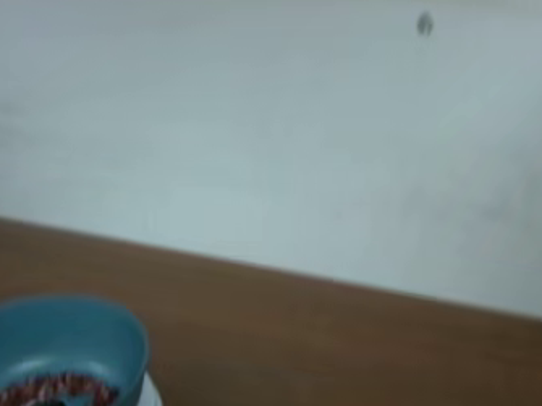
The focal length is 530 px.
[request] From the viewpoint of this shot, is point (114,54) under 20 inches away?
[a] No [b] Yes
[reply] a
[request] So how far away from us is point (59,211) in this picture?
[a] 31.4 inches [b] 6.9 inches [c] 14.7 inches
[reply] a
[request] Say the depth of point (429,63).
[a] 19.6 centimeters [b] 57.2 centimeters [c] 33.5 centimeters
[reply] b
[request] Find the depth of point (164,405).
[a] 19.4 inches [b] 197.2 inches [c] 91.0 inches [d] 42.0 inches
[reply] a
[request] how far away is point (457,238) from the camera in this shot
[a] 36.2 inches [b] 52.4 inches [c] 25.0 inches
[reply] c
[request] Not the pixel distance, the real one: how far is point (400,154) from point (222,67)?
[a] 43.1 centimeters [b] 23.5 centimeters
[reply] b
